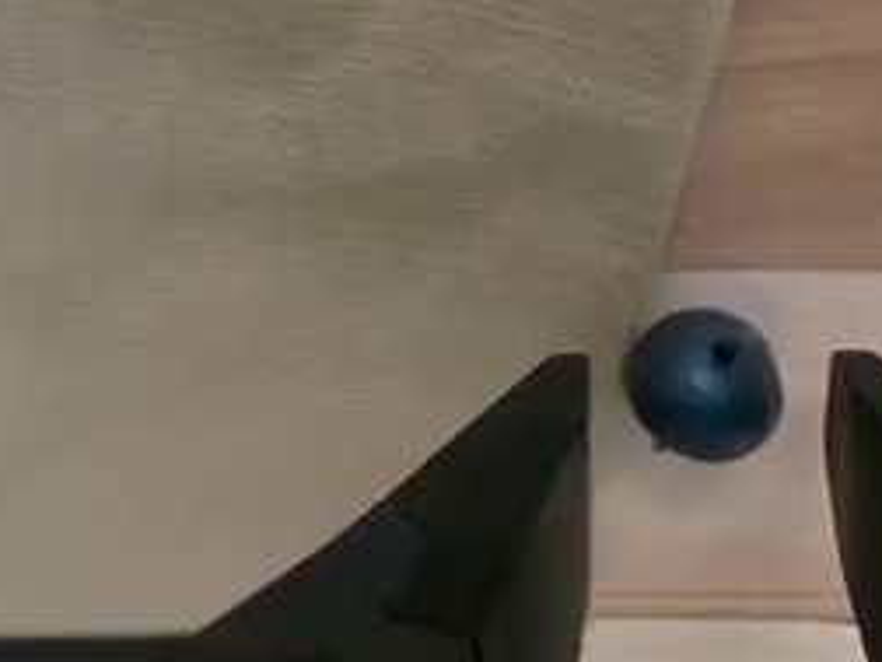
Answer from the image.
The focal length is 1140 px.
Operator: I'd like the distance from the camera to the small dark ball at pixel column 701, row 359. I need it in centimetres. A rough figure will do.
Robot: 11
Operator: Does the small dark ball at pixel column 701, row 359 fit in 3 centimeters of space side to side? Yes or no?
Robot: Yes
